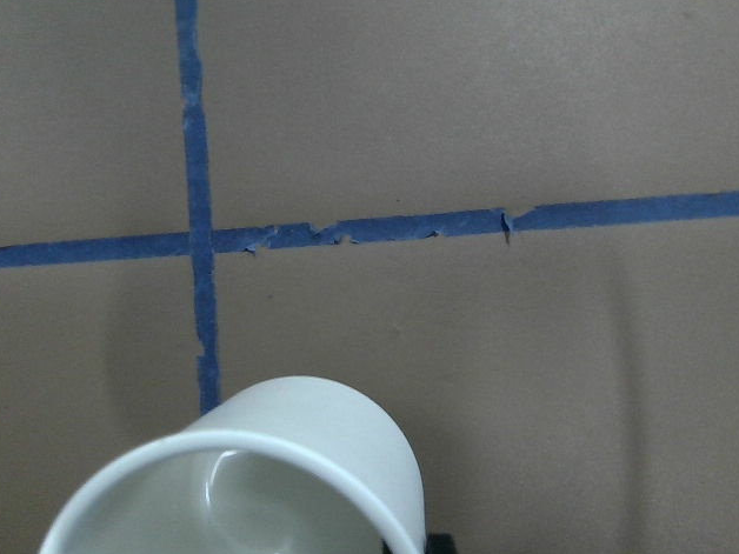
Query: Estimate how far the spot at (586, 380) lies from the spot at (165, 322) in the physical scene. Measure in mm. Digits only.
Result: 173
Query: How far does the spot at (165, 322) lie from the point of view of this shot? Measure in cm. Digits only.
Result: 23.0
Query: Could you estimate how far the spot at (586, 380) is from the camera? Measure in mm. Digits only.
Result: 212
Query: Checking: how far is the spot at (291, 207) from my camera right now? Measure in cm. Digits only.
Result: 22.5
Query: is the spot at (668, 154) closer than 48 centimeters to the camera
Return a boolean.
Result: true
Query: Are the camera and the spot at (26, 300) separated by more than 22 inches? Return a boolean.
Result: false
